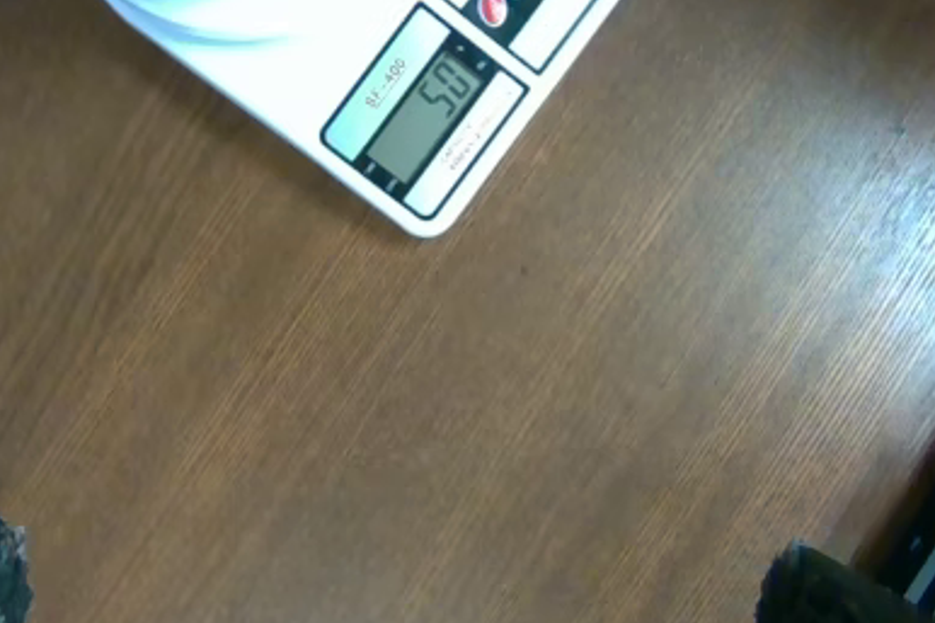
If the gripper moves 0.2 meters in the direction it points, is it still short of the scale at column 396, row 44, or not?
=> Yes
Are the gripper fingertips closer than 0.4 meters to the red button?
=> Yes
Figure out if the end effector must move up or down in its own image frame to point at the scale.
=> It has to go up to point at the scale.
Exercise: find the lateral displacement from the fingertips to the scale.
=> Probably 0.004 meters to the left.
